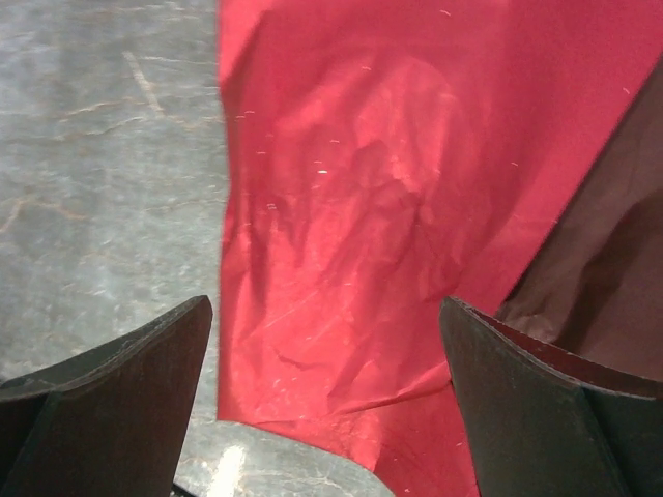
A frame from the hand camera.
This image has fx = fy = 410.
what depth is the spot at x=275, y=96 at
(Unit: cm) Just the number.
27.0
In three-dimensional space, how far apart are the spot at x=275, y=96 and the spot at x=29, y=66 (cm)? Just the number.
26.5
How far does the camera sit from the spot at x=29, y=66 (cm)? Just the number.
36.7
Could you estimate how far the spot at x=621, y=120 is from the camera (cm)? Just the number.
23.6
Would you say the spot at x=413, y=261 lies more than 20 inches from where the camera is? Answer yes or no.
No
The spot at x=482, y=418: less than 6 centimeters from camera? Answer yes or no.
No
